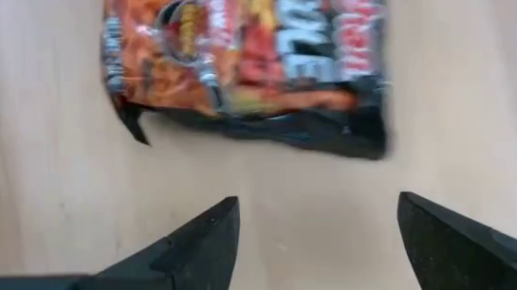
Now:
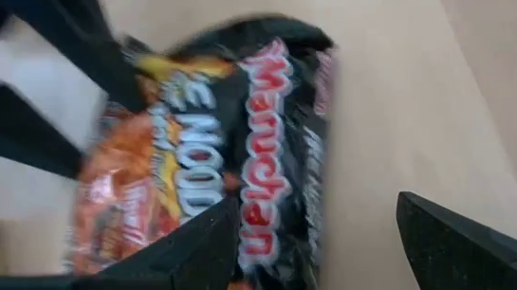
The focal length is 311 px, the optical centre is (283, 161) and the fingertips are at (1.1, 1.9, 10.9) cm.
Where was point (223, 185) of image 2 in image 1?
[320, 6]
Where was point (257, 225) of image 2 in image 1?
[353, 46]
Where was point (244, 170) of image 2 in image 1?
out of view
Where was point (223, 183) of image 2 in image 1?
[320, 4]
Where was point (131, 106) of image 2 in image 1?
out of view
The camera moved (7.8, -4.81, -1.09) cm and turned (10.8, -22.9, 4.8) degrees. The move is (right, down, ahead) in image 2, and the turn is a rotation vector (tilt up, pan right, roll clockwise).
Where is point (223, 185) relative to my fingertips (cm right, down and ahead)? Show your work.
In image 1: (320, 6)
Lens distortion: small
With the camera's turn undone = (320, 6) rotated by (-10.8, 22.9, -4.8) degrees = (439, 52)
Shift in x = 439 - 223 = 216 px
Pixels from centre = 439 - 283 = 156 px
Depth = (focal length · move right - pixels from centre · move ahead) / shift = (311 · 7.8 - 156 · (-1.09)) / 216 = (2425.8 - (-170.04)) / 216 = 2595.84 / 216 = 12.0 cm
Right of the camera = (x - centre x) · depth / focal length = (223 - 283) · 12.0 / 311 = -2.3 cm
Down from the camera = (y - centre y) · depth / focal length = (185 - 161) · 12.0 / 311 = 0.9 cm
From the fingertips = (right, down, depth) - fingertips = (-2.3, 0.9, 12.0) - (1.1, 1.9, 10.9) = (-3.4, -1.0, 1.1) cm
Between the fingers? maybe
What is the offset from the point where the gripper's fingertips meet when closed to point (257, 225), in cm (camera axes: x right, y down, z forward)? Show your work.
In image 1: (353, 46)
Lens distortion: small
With the camera's turn undone = (353, 46) rotated by (-10.8, 22.9, -4.8) degrees = (487, 83)
Shift in x = 487 - 257 = 230 px
Pixels from centre = 487 - 283 = 204 px
Depth = (focal length · move right - pixels from centre · move ahead) / shift = (311 · 7.8 - 204 · (-1.09)) / 230 = (2425.8 - (-222.36)) / 230 = 2648.16 / 230 = 11.5 cm
Right of the camera = (x - centre x) · depth / focal length = (257 - 283) · 11.5 / 311 = -1.0 cm
Down from the camera = (y - centre y) · depth / focal length = (225 - 161) · 11.5 / 311 = 2.4 cm
From the fingertips = (right, down, depth) - fingertips = (-1.0, 2.4, 11.5) - (1.1, 1.9, 10.9) = (-2.1, 0.5, 0.6) cm
Between the fingers? yes
